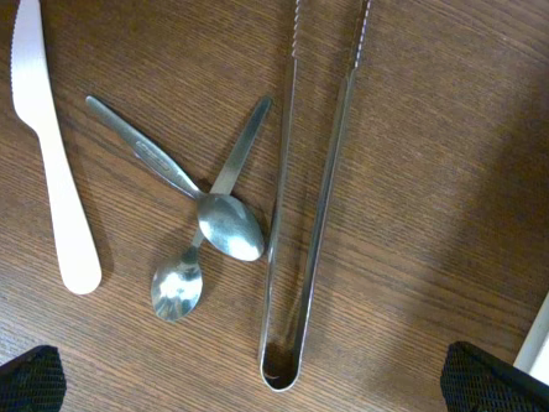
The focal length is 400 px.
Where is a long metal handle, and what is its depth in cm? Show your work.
Position in the image: (148, 152)
Edges: (88, 95), (197, 197)
Size in the image = √((197 - 88)² + (197 - 95)²) = 149 px
True size ≈ 8.6 cm
Distance from the camera = focal length × true size / size in the image = 400 × 8.6 / 149 = 23.1 cm
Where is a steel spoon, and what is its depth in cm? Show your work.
Position in the image: (228, 222)
Edges: (88, 98), (261, 254)
Size in the image = √((261 - 88)² + (254 - 98)²) = 233 px
True size ≈ 13.3 cm
Distance from the camera = focal length × true size / size in the image = 400 × 13.3 / 233 = 22.8 cm
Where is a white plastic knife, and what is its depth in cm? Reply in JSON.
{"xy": [34, 103], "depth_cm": 22.6}
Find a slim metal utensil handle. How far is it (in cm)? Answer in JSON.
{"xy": [281, 381], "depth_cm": 23.0}
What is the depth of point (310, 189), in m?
0.233
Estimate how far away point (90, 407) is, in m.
0.226
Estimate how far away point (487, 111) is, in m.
0.238
